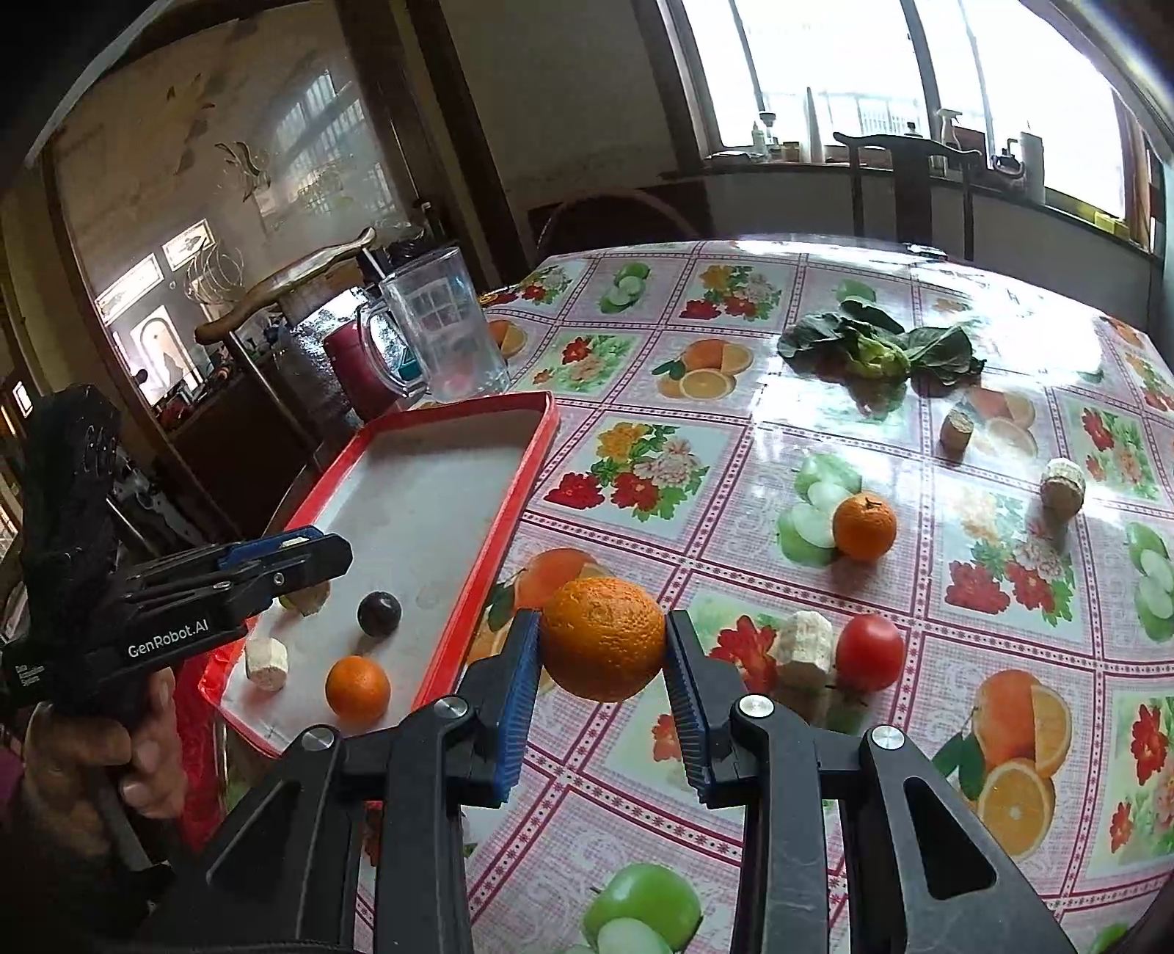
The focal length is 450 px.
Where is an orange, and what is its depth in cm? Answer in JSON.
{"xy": [601, 637], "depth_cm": 10.6}
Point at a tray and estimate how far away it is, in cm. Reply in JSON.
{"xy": [425, 494], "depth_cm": 33.3}
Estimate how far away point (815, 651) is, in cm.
15.6
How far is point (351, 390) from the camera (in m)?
0.525
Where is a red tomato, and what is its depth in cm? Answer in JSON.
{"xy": [870, 650], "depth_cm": 14.9}
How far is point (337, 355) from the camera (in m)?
0.492
